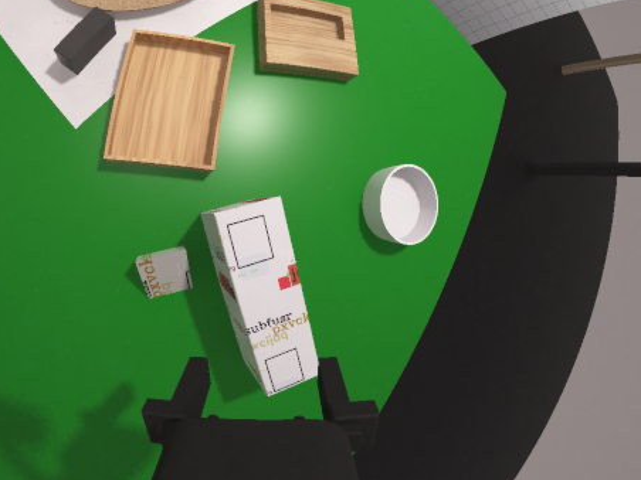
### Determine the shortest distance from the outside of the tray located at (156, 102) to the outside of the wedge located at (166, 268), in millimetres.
75 millimeters

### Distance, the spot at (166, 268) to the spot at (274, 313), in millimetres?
108 millimeters

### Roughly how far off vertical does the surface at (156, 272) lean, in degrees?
50 deg

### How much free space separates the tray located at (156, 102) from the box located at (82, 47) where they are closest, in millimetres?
21 millimeters

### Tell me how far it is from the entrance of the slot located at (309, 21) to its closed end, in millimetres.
14 millimeters

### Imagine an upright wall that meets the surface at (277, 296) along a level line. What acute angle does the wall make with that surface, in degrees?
90 deg

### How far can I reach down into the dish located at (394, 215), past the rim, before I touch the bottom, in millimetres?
30 millimeters

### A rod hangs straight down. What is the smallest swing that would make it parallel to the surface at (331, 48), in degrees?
90 deg

